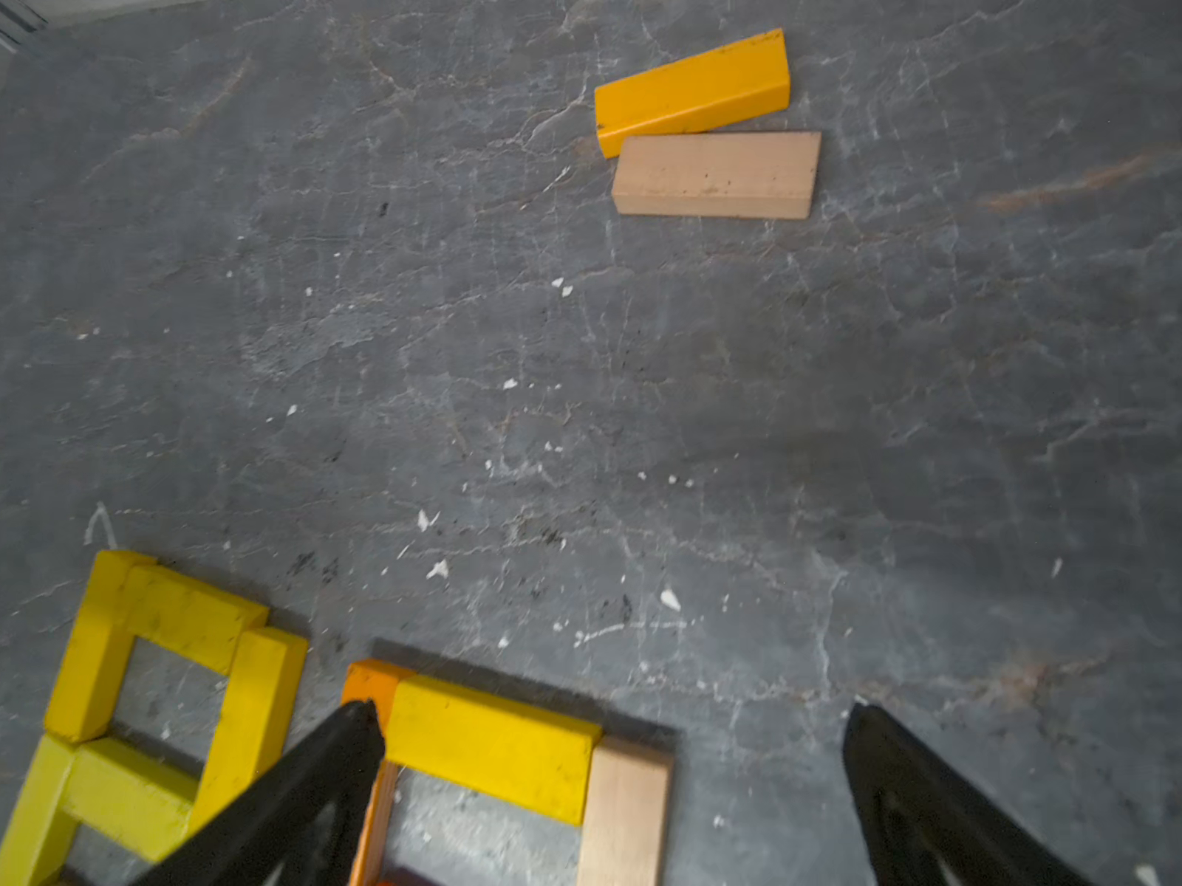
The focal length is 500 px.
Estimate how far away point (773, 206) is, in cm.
21.5
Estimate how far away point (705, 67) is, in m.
0.232
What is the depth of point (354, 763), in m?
0.075
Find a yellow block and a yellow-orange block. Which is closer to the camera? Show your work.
Yellow block: pixel (730, 84), depth ≈ 22.7 cm
Yellow-orange block: pixel (174, 610), depth ≈ 25.7 cm
Depths: 22.7 < 25.7
Closer to the camera: yellow block
